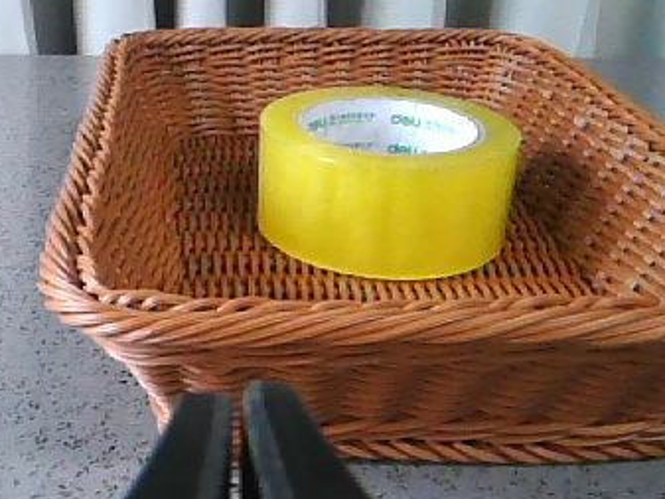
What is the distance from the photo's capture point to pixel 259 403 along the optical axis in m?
0.104

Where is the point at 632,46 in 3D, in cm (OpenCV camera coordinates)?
(24.9, -17.0, 82.7)

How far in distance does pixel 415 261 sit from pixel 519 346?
133 mm

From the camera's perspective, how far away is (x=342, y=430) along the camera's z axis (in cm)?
29.8

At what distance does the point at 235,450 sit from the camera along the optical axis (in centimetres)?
22.2

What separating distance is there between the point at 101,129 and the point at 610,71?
49.9cm

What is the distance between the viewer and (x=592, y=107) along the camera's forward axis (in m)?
0.457

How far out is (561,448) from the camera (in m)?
0.312

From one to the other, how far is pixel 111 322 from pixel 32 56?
0.534 m

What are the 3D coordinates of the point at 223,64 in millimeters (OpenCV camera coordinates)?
(-61, -104, 538)

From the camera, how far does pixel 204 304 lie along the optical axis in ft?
0.834

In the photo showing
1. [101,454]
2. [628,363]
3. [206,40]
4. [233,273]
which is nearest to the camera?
[628,363]

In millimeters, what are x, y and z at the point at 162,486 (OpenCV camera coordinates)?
(-15, 21, 87)

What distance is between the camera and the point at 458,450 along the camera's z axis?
307 mm

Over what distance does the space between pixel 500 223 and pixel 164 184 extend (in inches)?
6.21

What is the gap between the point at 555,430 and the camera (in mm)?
309

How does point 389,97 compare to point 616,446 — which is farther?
point 389,97

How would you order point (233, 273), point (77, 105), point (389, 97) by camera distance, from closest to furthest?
point (233, 273)
point (389, 97)
point (77, 105)

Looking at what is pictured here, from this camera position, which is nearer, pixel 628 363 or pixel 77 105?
pixel 628 363

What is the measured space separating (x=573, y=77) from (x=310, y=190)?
0.560ft

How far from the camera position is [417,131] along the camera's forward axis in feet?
1.466

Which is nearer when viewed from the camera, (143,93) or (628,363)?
(628,363)

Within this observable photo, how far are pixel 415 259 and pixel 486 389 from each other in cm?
11.1
